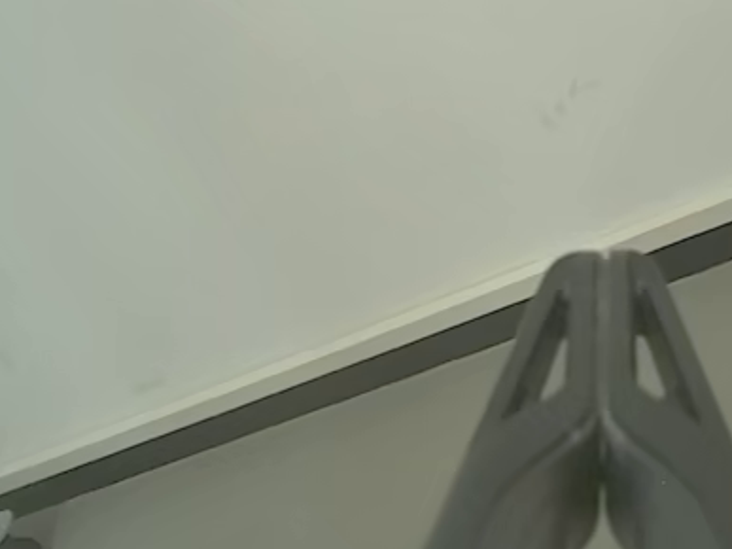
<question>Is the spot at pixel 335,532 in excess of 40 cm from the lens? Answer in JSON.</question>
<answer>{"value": true}</answer>
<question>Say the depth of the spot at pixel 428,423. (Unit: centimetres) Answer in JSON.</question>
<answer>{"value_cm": 82.8}</answer>
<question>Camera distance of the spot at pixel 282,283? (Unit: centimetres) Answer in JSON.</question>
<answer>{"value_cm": 82.5}</answer>
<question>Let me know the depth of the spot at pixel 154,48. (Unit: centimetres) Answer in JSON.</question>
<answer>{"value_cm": 69.5}</answer>
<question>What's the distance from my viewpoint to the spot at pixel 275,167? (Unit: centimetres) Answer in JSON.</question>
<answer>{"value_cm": 74.6}</answer>
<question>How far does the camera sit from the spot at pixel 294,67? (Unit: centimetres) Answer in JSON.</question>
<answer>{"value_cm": 68.4}</answer>
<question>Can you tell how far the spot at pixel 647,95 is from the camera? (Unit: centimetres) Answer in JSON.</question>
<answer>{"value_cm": 64.4}</answer>
